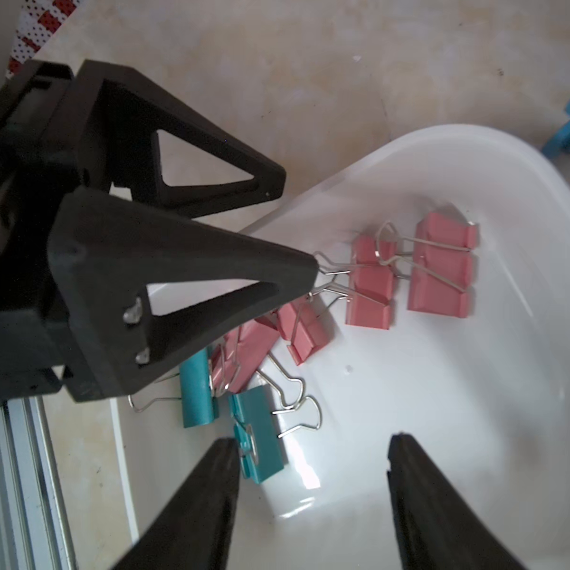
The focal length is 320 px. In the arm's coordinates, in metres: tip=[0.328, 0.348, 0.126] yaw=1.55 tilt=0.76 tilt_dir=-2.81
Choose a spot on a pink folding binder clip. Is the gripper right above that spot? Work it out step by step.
Pink folding binder clip: at (251, 339)
Where the gripper would land: (365, 414)
Offset right in the picture: about -0.070 m
Offset up in the picture: about 0.042 m
Picture right, in the arm's axes = (cos(yaw), sin(yaw)) = (cos(1.55), sin(1.55)) = (0.021, 1.000)
Picture up, in the arm's axes = (-sin(yaw), cos(yaw)) = (-1.000, 0.021)
Move = offset right * picture right + offset up * picture up = -0.070 * (0.021, 1.000) + 0.042 * (-1.000, 0.021) = (-0.043, -0.069) m
Goal = tip + move = (0.328, 0.348) + (-0.043, -0.069) = (0.285, 0.279) m
Distance to move = sqrt((-0.043)^2 + (-0.069)^2) = 0.081 m
Lined up (within 0.02 m)? 0.081 >= 0.02, so no
